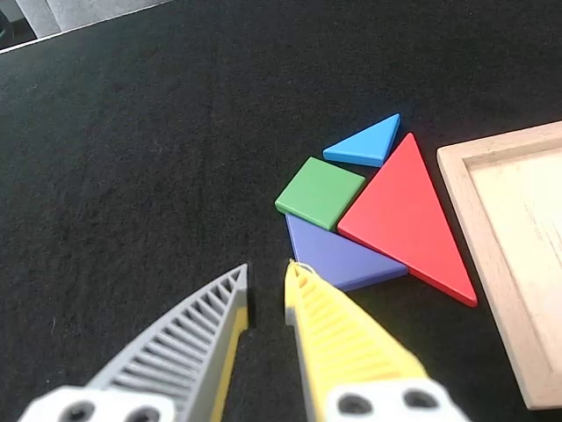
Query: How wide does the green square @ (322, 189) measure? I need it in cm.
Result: 3
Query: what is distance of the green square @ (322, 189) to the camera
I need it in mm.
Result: 207
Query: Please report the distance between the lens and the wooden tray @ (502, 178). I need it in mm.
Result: 191
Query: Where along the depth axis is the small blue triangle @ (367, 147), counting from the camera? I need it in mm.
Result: 218
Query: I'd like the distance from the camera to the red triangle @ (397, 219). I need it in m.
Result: 0.19
